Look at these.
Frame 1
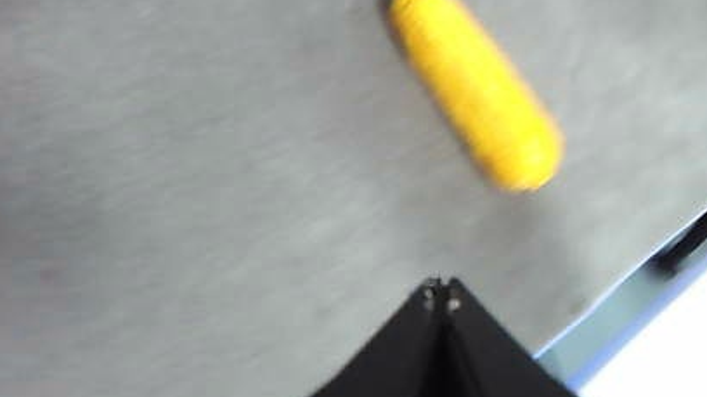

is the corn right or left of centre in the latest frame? right
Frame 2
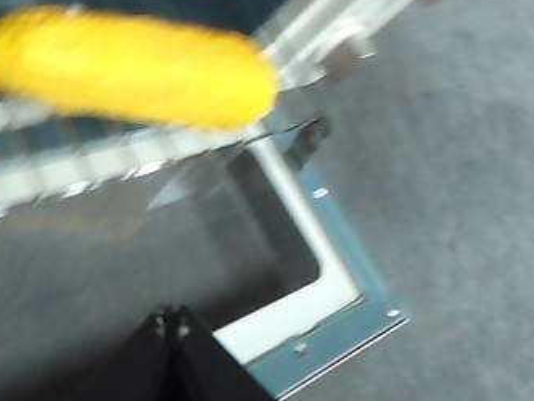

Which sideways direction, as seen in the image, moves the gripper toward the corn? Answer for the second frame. left
